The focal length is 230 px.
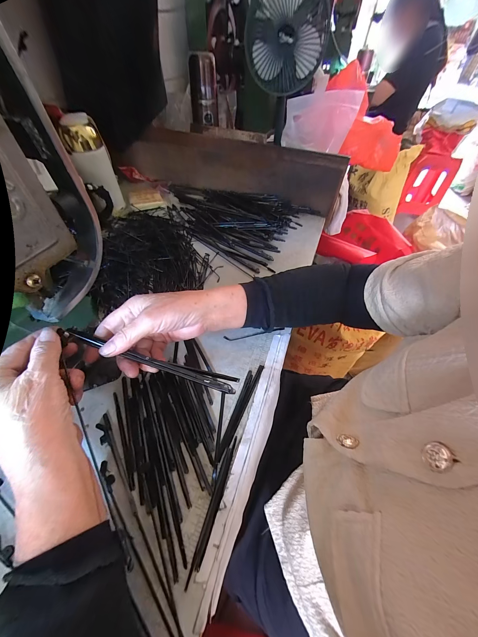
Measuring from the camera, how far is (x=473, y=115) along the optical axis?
5.704ft

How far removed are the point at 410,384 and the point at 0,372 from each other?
13.23 inches

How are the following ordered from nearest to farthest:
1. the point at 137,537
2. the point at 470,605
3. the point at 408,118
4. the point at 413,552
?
the point at 470,605, the point at 413,552, the point at 137,537, the point at 408,118

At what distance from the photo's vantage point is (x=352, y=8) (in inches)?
65.44

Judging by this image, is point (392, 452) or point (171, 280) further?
point (171, 280)

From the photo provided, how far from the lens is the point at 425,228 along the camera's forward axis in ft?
2.461

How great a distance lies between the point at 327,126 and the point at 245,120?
28.09 inches

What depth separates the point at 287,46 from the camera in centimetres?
46.7

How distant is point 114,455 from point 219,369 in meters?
0.136

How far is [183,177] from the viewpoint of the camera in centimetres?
61.0

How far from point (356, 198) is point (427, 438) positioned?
1.552m

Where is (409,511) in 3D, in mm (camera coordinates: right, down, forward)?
(111, 126, 150)

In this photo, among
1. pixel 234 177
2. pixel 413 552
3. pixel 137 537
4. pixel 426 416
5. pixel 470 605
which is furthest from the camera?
pixel 234 177

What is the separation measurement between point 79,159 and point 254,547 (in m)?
0.673

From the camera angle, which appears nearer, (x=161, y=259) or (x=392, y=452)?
(x=392, y=452)

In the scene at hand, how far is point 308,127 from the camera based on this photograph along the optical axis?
18.89 inches

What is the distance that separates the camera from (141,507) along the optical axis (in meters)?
0.202

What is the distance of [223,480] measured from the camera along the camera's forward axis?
0.712 ft

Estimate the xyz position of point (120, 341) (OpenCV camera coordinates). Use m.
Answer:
(-0.118, 0.022, 0.229)

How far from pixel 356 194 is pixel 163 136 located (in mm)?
1241

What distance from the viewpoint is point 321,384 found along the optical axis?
0.452m

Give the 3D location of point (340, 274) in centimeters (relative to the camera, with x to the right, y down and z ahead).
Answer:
(14.0, -6.1, 31.6)

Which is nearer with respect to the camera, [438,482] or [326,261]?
[438,482]
